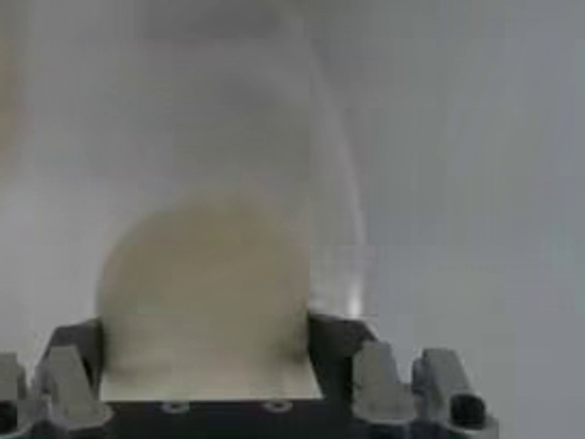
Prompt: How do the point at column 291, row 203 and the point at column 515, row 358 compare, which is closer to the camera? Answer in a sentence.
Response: Of the point at column 291, row 203 and the point at column 515, row 358, the shallower in depth is the point at column 291, row 203.

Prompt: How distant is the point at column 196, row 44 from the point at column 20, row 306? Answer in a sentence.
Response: The distance separating the point at column 20, row 306 and the point at column 196, row 44 is roughly 11.4 cm.

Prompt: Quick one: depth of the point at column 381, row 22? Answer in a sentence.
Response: The z-distance from the camera to the point at column 381, row 22 is 27.7 cm.

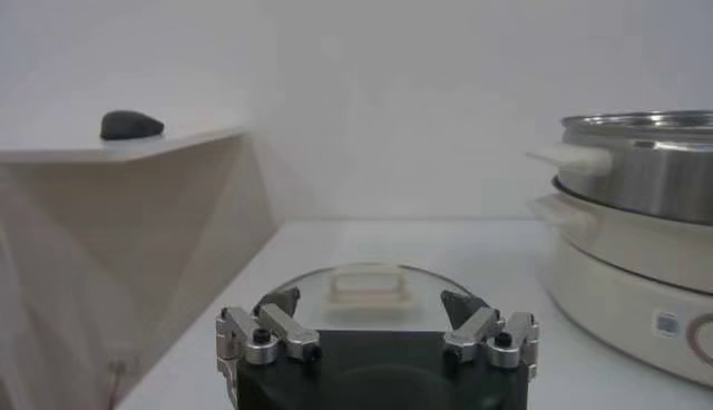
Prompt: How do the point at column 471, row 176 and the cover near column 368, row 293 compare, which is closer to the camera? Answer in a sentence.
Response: Of the point at column 471, row 176 and the cover near column 368, row 293, the shallower in depth is the cover near column 368, row 293.

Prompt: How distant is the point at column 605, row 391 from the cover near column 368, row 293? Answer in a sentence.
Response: The distance separating the cover near column 368, row 293 and the point at column 605, row 391 is roughly 27.9 cm.

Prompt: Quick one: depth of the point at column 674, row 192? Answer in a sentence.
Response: The z-distance from the camera to the point at column 674, row 192 is 29.3 cm.

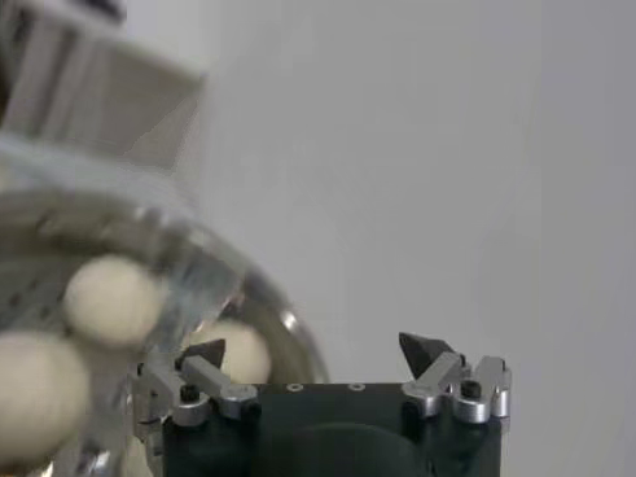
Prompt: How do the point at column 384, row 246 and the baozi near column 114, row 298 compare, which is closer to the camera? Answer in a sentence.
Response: Of the point at column 384, row 246 and the baozi near column 114, row 298, the shallower in depth is the baozi near column 114, row 298.

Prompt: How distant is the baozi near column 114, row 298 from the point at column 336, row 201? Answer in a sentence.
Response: The distance separating the point at column 336, row 201 and the baozi near column 114, row 298 is roughly 38.3 cm.

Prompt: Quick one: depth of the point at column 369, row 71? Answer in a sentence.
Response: The z-distance from the camera to the point at column 369, row 71 is 62.4 cm.

